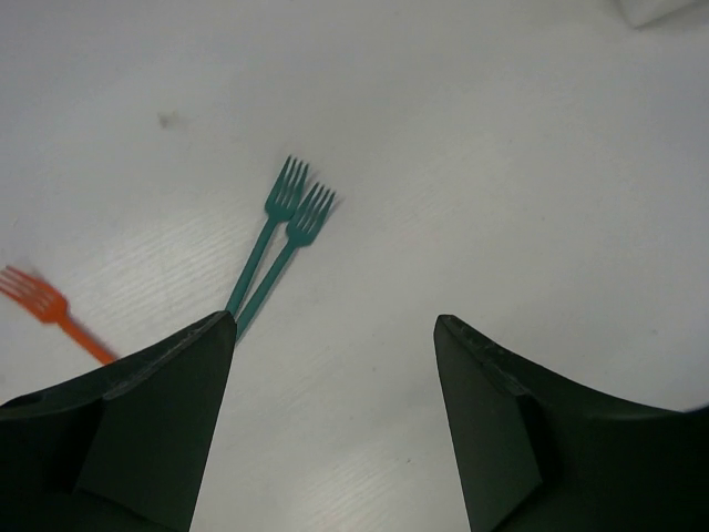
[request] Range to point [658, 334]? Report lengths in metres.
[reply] roughly 0.342 m
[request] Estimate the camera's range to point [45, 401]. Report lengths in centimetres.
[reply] roughly 7.3 cm
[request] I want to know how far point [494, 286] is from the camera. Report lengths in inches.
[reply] roughly 13.1 in
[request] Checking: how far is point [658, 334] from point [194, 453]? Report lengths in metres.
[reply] roughly 0.367 m
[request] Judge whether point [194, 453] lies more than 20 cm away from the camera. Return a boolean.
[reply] false
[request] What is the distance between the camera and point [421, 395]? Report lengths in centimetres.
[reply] roughly 32.3 cm
